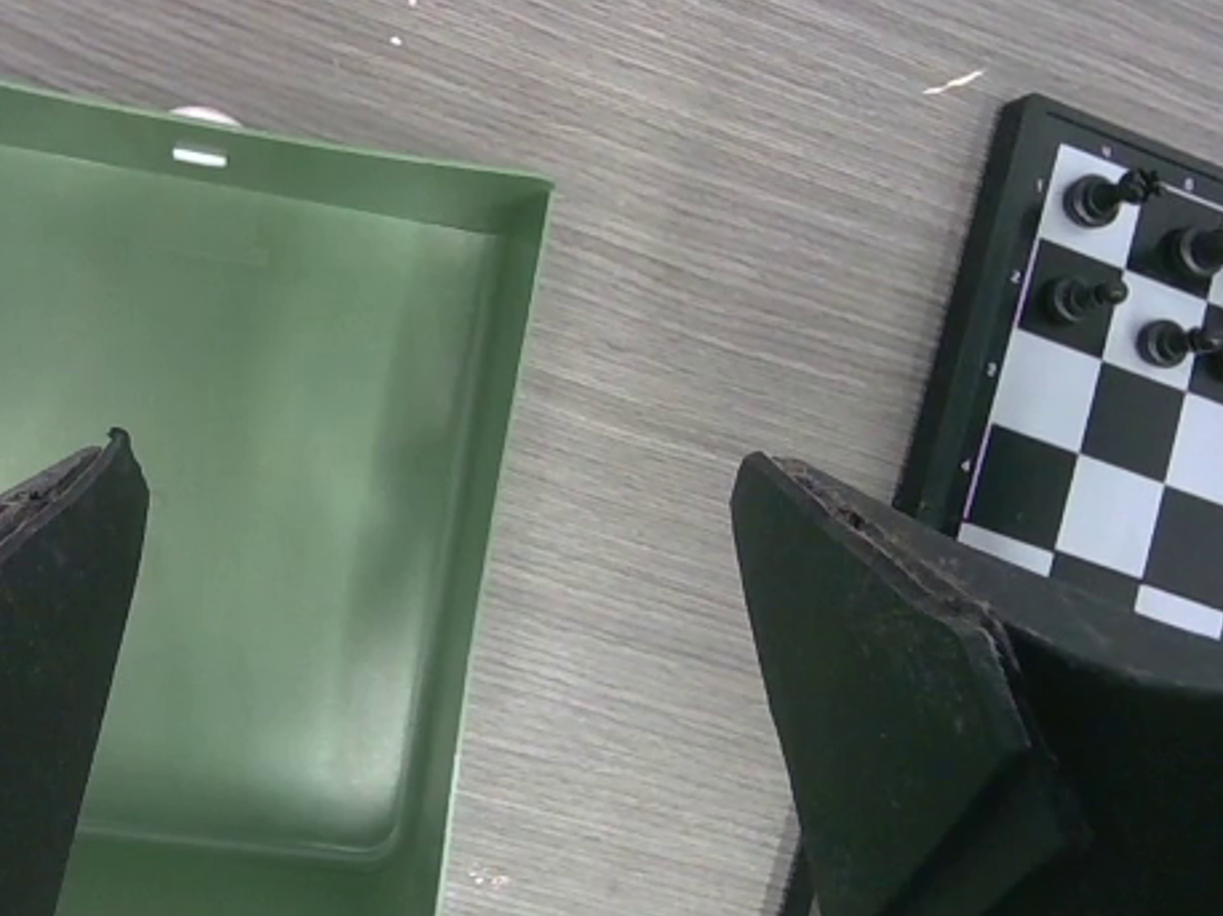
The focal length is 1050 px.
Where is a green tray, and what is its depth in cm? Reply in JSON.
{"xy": [12, 271], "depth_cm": 30.4}
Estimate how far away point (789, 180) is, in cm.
34.2
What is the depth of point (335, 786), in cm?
30.5
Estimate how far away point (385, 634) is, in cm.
31.1
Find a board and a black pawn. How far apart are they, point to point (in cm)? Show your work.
Board: at (1154, 487), depth ≈ 33.3 cm
Black pawn: at (1090, 198), depth ≈ 33.4 cm
Gap in the image plane ≈ 9.5 cm
Depth gap = 33.4 − 33.3 = 0.1 cm
Distance = √(gap in the image plane² + depth gap²) = √(9.5² + 0.1²) = 9.5 cm
